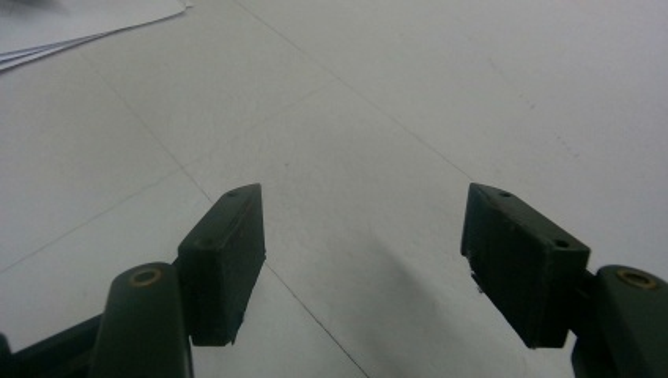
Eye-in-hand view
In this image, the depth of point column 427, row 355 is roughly 11.3 centimetres.
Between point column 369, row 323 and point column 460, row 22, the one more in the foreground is point column 369, row 323.
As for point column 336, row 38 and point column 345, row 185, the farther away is point column 336, row 38.
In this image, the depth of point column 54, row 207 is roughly 12.7 centimetres.
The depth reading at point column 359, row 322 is 11.7 centimetres.
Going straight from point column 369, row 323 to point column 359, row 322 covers 0.3 centimetres.
